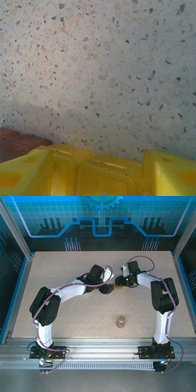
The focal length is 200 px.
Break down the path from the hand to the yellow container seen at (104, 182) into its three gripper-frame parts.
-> 0.3 cm to the right, 0.6 cm down, 0.8 cm back.
